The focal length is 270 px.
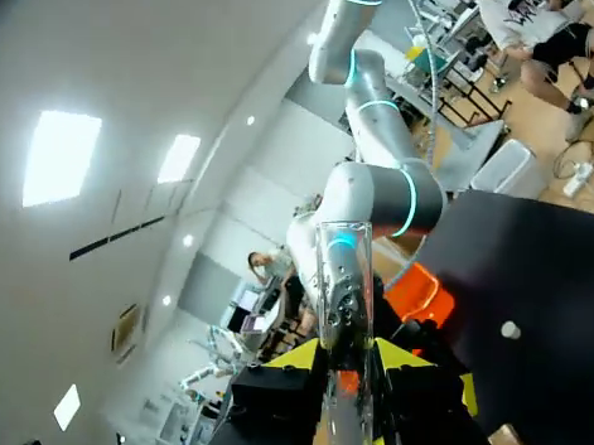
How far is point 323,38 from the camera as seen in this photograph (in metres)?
0.47

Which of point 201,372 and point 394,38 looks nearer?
point 201,372

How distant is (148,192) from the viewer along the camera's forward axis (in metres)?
2.69

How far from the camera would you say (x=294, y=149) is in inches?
205.69

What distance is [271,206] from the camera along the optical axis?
542.2 cm

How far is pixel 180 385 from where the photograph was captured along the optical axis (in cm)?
214.5

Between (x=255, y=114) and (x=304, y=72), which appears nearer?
(x=255, y=114)

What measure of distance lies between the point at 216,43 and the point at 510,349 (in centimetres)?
293.9

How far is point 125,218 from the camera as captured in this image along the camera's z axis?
96.43 inches

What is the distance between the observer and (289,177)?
17.400 ft

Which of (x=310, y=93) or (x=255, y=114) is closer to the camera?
(x=255, y=114)

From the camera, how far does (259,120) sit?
471.5 centimetres

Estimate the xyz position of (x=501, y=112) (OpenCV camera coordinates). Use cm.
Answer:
(181.5, -108.1, 179.2)

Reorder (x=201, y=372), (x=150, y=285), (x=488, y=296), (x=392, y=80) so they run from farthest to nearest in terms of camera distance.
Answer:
(x=150, y=285) → (x=201, y=372) → (x=392, y=80) → (x=488, y=296)

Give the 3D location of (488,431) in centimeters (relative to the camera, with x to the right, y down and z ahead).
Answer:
(22.8, 26.6, 19.2)

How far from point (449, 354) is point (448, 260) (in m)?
0.37

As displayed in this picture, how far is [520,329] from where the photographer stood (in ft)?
0.81

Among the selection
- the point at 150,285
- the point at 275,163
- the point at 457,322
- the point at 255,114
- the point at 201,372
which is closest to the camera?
the point at 457,322

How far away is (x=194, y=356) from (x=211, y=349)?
9.405ft

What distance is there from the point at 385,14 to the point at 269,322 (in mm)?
6153

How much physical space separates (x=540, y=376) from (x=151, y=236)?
12.691ft

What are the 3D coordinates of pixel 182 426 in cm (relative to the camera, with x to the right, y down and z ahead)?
(-215.1, 331.7, 325.0)

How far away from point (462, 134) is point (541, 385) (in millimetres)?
2391
